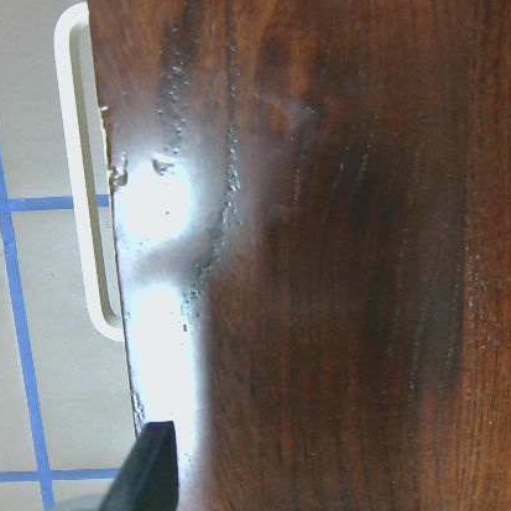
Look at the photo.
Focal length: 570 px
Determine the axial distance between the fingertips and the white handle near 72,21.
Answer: about 0.123 metres
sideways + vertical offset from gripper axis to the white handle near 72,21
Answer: left 0.121 metres / up 0.139 metres
